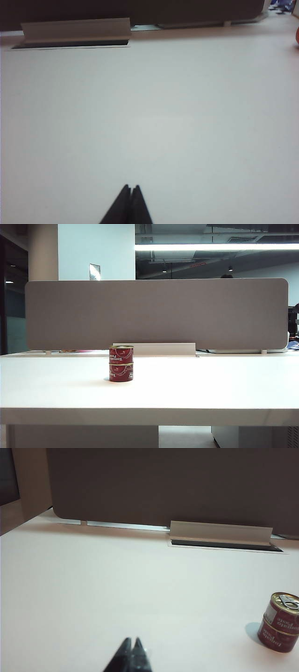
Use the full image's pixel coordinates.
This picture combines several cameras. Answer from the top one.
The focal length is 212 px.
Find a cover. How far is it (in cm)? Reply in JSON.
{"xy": [77, 28], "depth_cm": 70.6}
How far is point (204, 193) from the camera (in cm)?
23.7
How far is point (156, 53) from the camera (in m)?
0.569
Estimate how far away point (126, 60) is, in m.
0.546
